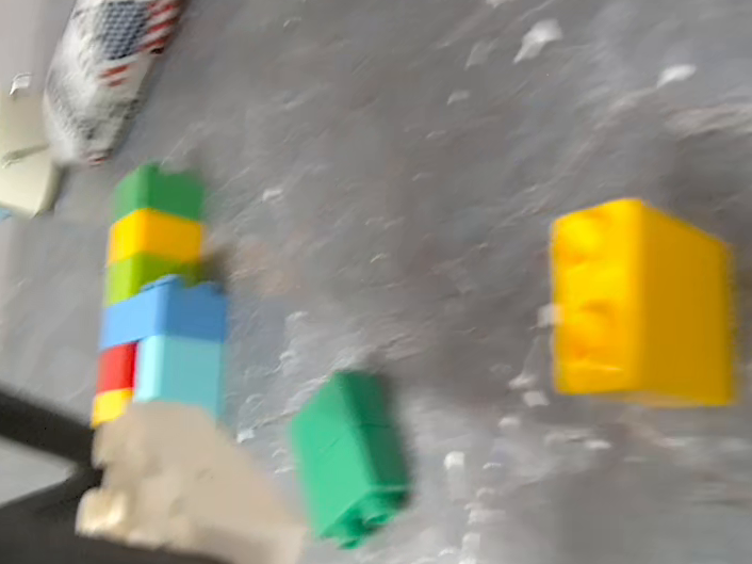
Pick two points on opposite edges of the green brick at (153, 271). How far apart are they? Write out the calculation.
Real span ≈ 3.7 cm
Edge pixels: (106, 285), (184, 263)
Span in the image = √((184 − 106)² + (285 − 263)²) = 81 px
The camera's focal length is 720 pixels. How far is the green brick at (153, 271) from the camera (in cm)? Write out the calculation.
Distance from the camera = focal length × real span ÷ span in the image = 720 × 3.7 ÷ 81 = 32.9 cm
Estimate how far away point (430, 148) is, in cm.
23.1
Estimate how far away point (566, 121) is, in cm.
19.0
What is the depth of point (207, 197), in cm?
35.3
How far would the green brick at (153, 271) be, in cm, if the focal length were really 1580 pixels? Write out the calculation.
Distance from the camera = focal length × real span ÷ span in the image = 1580 × 3.7 ÷ 81 = 72.2 cm
